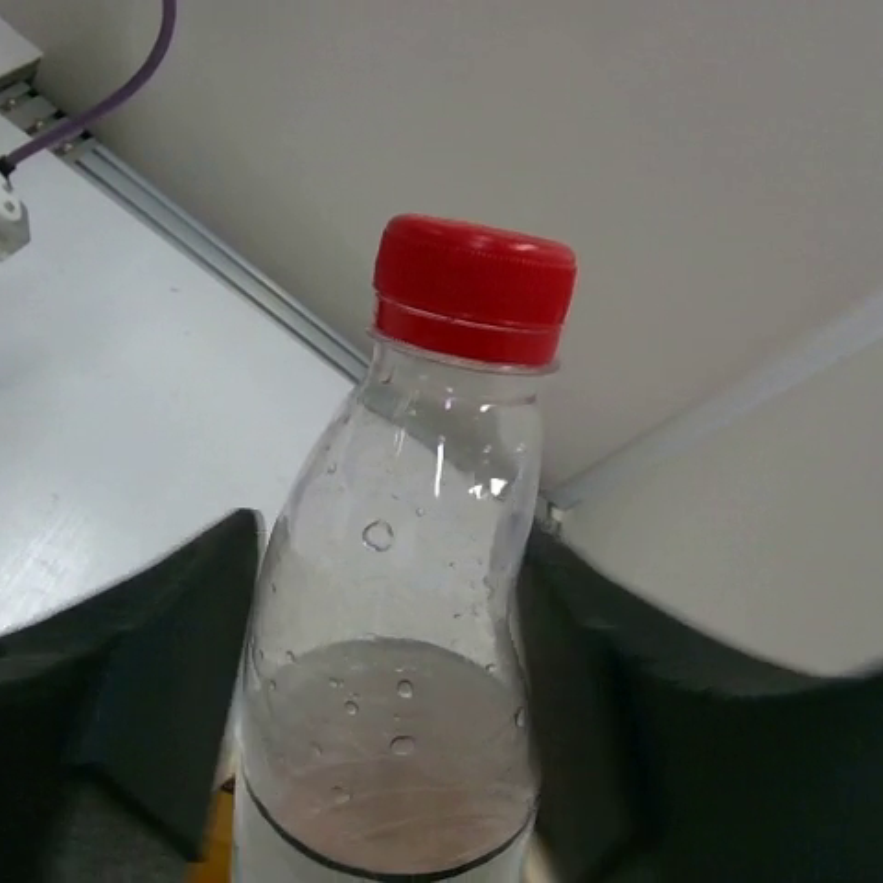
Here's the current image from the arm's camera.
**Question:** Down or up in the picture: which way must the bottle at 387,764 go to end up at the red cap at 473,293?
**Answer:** Up

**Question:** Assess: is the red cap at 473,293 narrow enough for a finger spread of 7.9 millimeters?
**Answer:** No

